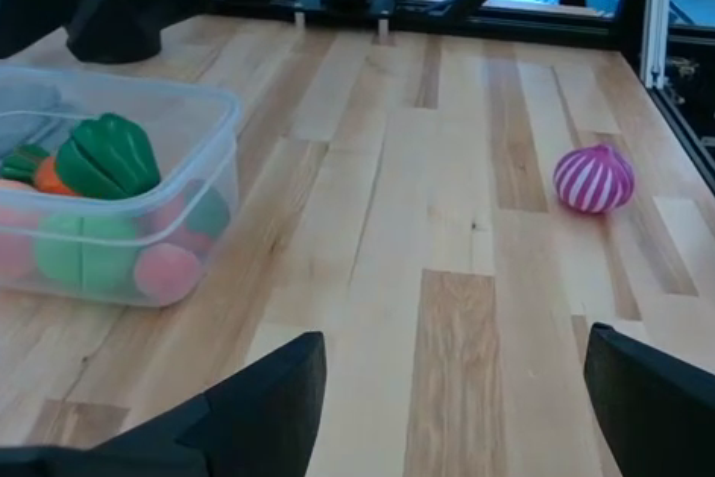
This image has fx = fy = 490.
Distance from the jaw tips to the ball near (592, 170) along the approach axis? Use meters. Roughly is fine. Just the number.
0.25
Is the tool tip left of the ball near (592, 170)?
yes
